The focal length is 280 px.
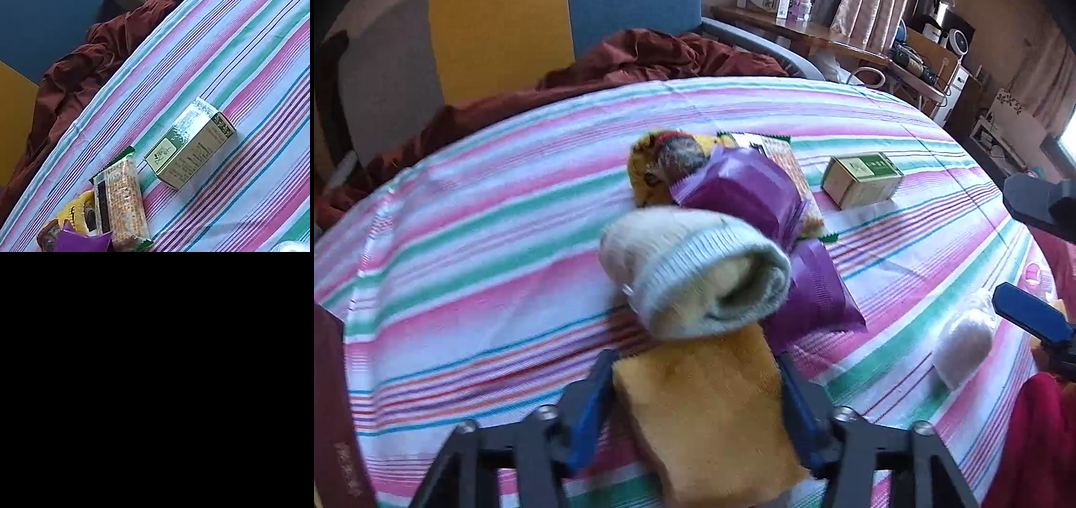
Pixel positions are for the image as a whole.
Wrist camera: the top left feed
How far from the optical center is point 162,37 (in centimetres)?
39.2

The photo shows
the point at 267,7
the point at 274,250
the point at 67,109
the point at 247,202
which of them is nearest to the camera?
the point at 274,250

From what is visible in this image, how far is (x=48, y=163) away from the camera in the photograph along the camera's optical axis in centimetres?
41.6

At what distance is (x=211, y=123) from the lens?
0.701 feet

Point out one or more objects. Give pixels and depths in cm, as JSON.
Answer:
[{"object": "snack bar", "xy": [126, 206], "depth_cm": 23.2}]

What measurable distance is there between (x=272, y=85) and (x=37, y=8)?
80.4 centimetres

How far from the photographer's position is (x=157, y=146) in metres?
0.234

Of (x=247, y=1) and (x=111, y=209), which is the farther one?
(x=247, y=1)

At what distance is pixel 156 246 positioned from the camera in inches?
8.34

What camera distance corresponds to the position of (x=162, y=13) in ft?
1.712

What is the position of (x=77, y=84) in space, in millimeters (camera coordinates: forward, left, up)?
(575, 161, 92)

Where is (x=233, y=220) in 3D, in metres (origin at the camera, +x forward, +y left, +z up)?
(0.183, -0.056, -0.065)

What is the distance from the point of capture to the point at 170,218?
0.724 ft

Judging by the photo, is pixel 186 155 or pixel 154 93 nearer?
pixel 186 155

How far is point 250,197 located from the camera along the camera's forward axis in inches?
7.30

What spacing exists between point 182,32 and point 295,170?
253mm

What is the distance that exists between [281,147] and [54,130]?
394 mm

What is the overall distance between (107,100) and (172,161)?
0.202 m
